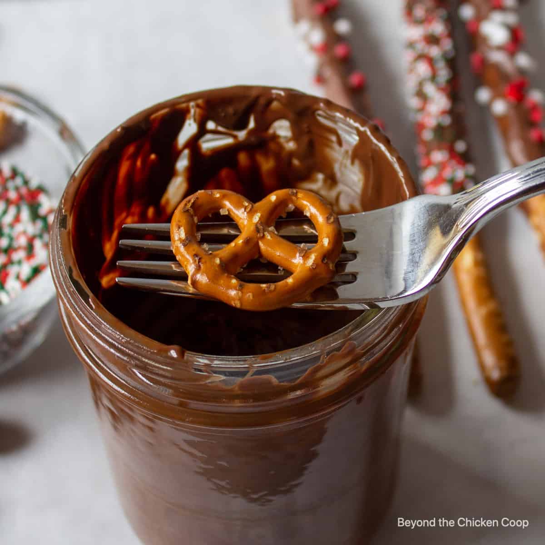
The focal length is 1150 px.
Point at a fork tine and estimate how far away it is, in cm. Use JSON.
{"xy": [243, 276], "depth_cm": 25.6}
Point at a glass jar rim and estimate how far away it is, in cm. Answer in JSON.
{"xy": [151, 345], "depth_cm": 23.8}
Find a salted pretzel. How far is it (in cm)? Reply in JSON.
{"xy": [254, 246], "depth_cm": 25.1}
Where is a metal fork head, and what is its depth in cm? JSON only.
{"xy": [359, 264], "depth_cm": 25.4}
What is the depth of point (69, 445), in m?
0.334
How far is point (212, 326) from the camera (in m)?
0.310
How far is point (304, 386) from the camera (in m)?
0.240
